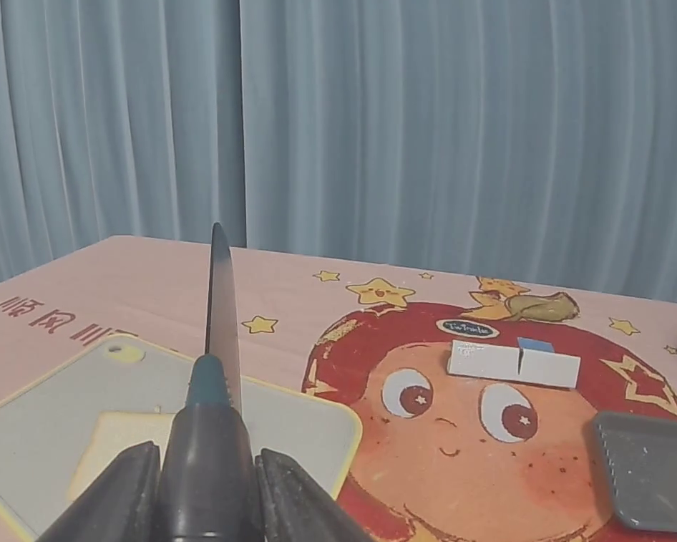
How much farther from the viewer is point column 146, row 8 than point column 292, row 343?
0.572 m
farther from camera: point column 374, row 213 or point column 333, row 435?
point column 374, row 213
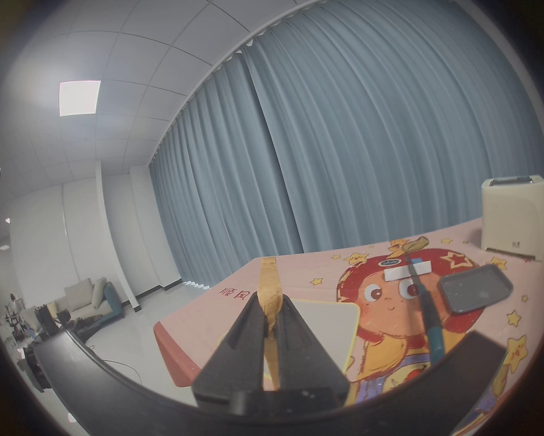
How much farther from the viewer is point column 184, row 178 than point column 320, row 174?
0.902 m
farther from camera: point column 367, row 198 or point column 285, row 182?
point column 285, row 182
